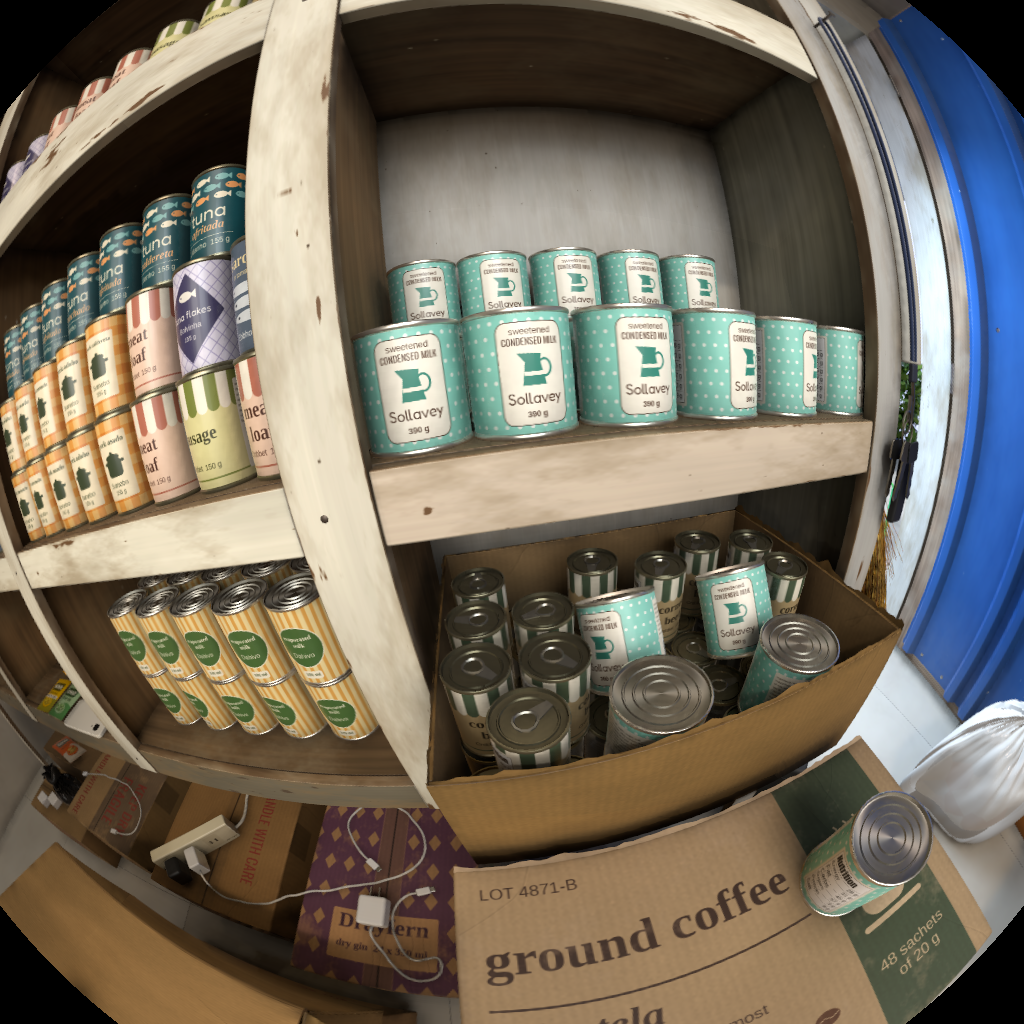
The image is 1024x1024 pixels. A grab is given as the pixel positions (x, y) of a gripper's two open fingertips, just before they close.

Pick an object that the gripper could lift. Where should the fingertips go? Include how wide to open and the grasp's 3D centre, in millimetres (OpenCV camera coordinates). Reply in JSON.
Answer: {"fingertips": [[845, 810], [892, 900]], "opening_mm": 90, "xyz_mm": [243, 233, 103]}

